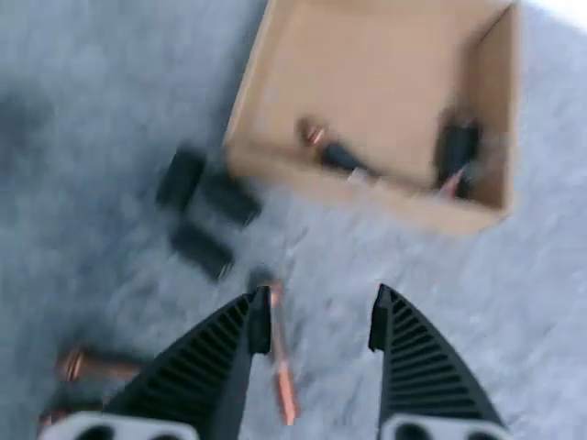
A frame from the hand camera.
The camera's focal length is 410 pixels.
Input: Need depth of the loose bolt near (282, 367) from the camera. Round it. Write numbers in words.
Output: Twenty-two centimetres.
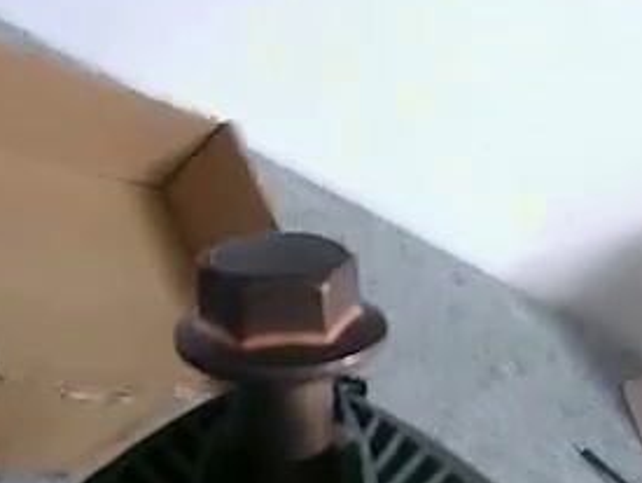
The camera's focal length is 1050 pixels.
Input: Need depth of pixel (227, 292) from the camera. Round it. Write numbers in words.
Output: Twelve centimetres.
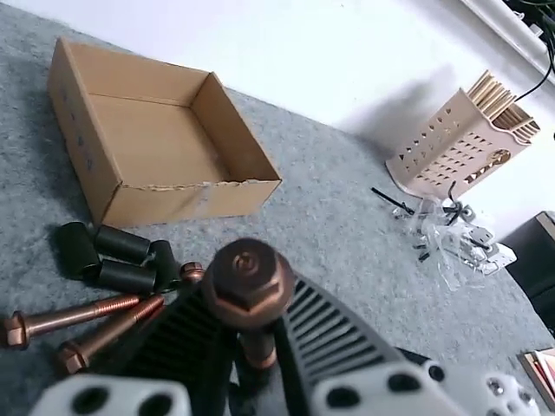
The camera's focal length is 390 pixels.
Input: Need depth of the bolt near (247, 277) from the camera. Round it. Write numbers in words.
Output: Ten centimetres.
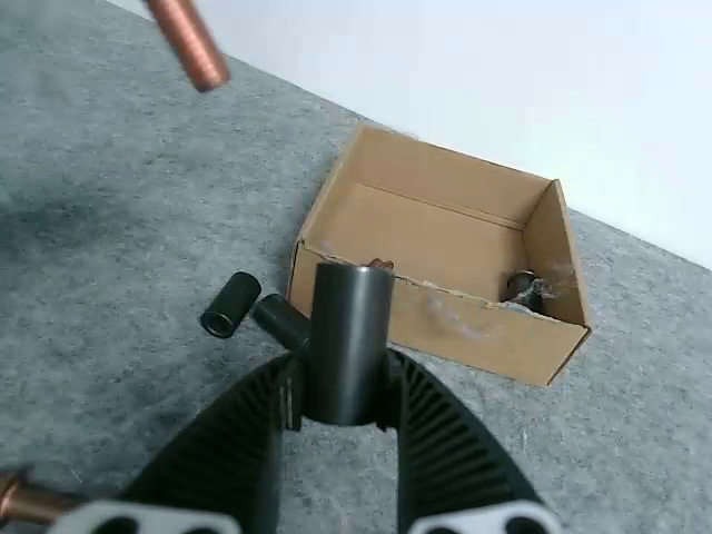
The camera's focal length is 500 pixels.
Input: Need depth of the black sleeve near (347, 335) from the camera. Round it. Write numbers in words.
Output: Twelve centimetres.
